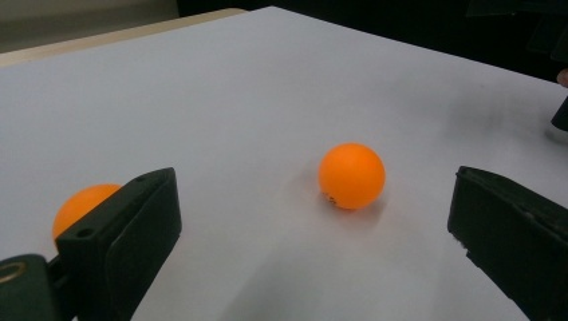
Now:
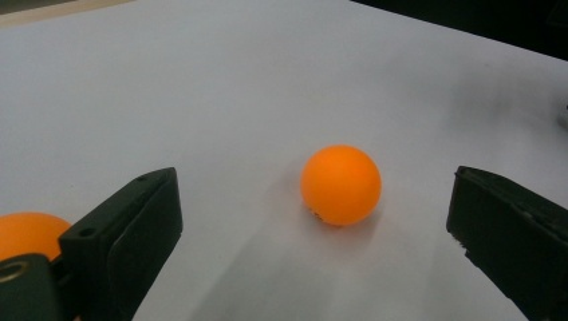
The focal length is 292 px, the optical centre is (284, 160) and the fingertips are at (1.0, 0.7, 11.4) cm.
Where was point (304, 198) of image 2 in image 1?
[321, 187]
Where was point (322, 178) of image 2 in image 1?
[336, 168]
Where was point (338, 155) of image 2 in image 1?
[349, 150]
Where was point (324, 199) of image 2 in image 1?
[339, 186]
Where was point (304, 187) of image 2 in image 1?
[321, 177]
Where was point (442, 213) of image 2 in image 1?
[443, 211]
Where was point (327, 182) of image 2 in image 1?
[341, 170]
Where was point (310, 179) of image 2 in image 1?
[326, 170]
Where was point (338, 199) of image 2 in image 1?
[350, 185]
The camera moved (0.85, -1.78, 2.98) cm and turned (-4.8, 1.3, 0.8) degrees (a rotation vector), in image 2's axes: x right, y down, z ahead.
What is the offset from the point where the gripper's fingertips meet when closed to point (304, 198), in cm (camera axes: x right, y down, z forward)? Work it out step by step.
Match in image 1: (321, 187)
Lens distortion: small
Corrected for the turn = (321, 187) rotated by (4.8, -1.3, -0.8) degrees = (314, 162)
Shift in y = 162 - 198 = -36 px
Pixels from centre = 162 - 160 = 2 px
Depth = (focal length * move down - pixels from centre * move ahead) / shift = (292 * (-1.78) - 2 * 2.98) / (-36) = (-519.76 - 5.96) / (-36) = -525.72 / (-36) = 14.6 cm
Right of the camera = (x - centre x) * depth / focal length = (304 - 284) * 14.6 / 292 = 1.0 cm
Down from the camera = (y - centre y) * depth / focal length = (198 - 160) * 14.6 / 292 = 1.9 cm
Offset = (right, down, depth) - fingertips = (1.0, 1.9, 14.6) - (1.0, 0.7, 11.4) = (0.0, 1.2, 3.2) cm
Would closing now pinch that exact spot? no
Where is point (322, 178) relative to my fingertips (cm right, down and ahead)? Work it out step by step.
Match in image 1: (336, 168)
Lens distortion: small
Corrected for the turn = (336, 168) rotated by (4.8, -1.3, -0.8) degrees = (329, 143)
Shift in y = 143 - 178 = -35 px
Pixels from centre = 143 - 160 = -17 px
Depth = (focal length * move down - pixels from centre * move ahead) / shift = (292 * (-1.78) - (-17) * 2.98) / (-35) = (-519.76 - (-50.66)) / (-35) = -469.1 / (-35) = 13.4 cm
Right of the camera = (x - centre x) * depth / focal length = (322 - 284) * 13.4 / 292 = 1.7 cm
Down from the camera = (y - centre y) * depth / focal length = (178 - 160) * 13.4 / 292 = 0.8 cm
Offset = (right, down, depth) - fingertips = (1.7, 0.8, 13.4) - (1.0, 0.7, 11.4) = (0.7, 0.1, 2.0) cm
Would closing now pinch that exact spot? no
